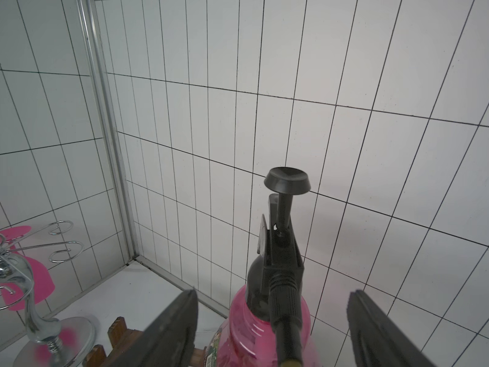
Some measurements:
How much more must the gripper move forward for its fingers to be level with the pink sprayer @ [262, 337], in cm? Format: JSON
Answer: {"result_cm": 4.0}
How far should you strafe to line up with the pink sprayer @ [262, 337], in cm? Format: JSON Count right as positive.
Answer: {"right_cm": -1.0}
